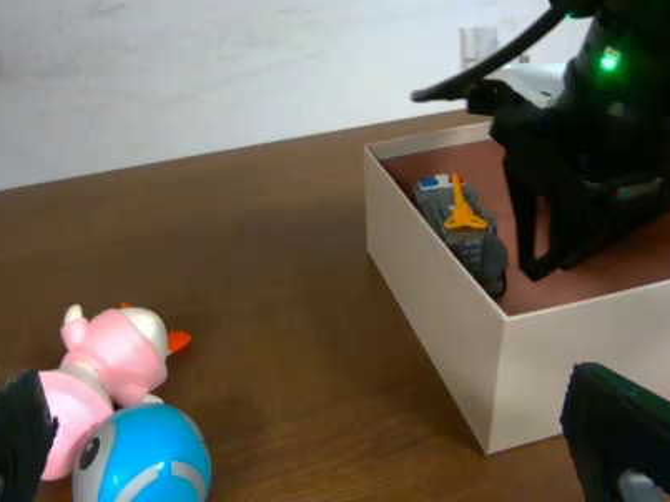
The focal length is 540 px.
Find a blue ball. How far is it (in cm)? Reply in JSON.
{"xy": [142, 459], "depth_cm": 22.1}
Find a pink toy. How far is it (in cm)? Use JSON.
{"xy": [113, 366], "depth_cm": 29.8}
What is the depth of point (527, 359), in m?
0.246
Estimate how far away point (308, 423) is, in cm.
29.7
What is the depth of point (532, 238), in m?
0.303
